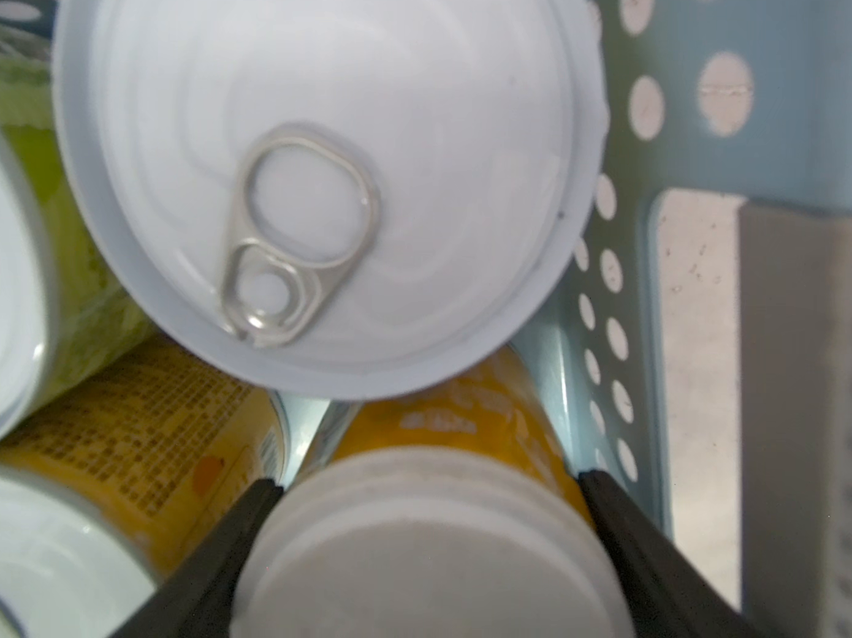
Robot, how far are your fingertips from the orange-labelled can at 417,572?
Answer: approximately 1.6 inches
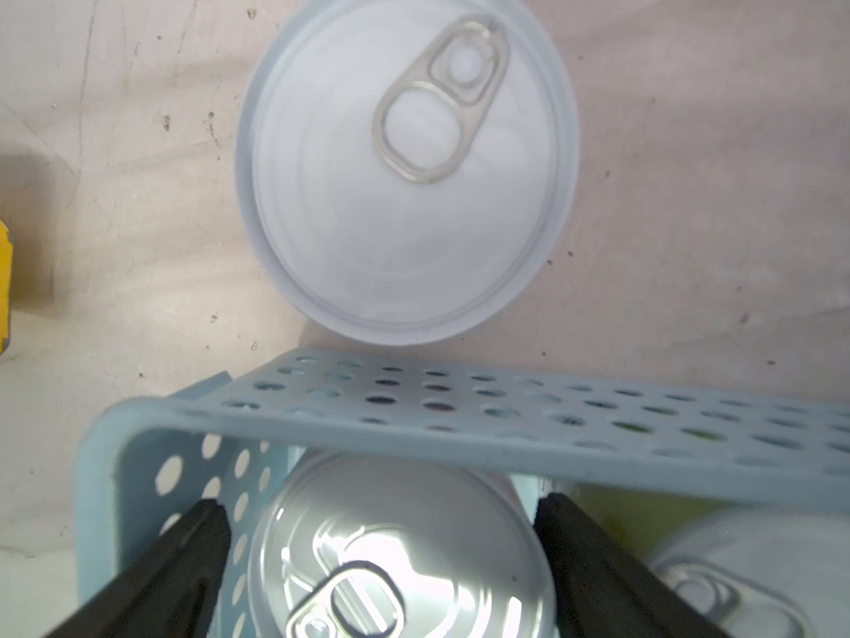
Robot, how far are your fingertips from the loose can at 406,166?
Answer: approximately 3.2 inches
